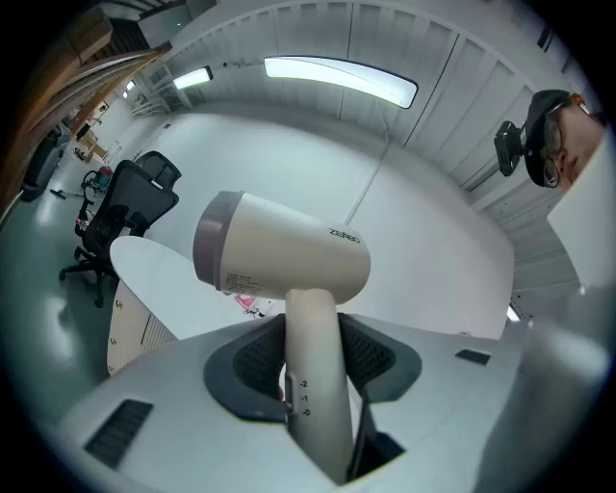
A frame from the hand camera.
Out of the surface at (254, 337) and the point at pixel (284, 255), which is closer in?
Pretty sure it's the surface at (254, 337).
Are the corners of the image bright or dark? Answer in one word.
Dark
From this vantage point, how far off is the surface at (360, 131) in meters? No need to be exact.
I'd estimate 1.15 m.
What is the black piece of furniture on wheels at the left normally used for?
It is an office chair, normally used for sitting at a desk or table.
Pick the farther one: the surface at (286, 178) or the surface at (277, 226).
The surface at (286, 178) lies farther out.
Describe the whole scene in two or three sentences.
A gripper with dark pads holds a cream and grey hair dryer by its handle, seen through a wide fisheye lens. Behind it are a white table, a black office chair and a large white room with ceiling lights. A person wearing a black cap and glasses is partly visible at the right.
